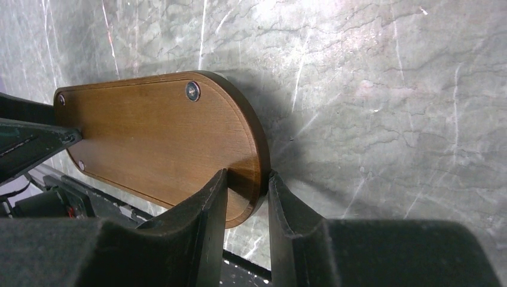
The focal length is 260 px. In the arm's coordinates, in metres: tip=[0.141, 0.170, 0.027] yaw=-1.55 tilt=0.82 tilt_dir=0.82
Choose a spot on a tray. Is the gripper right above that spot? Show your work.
Tray: at (149, 137)
Where the gripper would land: (248, 174)
Gap right in the picture ≈ -0.088 m
Gap up in the picture ≈ 0.008 m
Picture right, in the arm's axes = (cos(yaw), sin(yaw)) = (cos(-1.55), sin(-1.55)) = (0.021, -1.000)
Picture up, in the arm's axes = (-sin(yaw), cos(yaw)) = (1.000, 0.021)
Move = gap right × picture right + gap up × picture up = -0.088 × (0.021, -1.000) + 0.008 × (1.000, 0.021) = (0.006, 0.088) m
Goal = tip + move = (0.141, 0.170) + (0.006, 0.088) = (0.147, 0.258) m
Length of the move = √(0.006² + 0.088²) = 0.088 m
Lined up (within 0.02 m)? 0.088 ≥ 0.02, so no
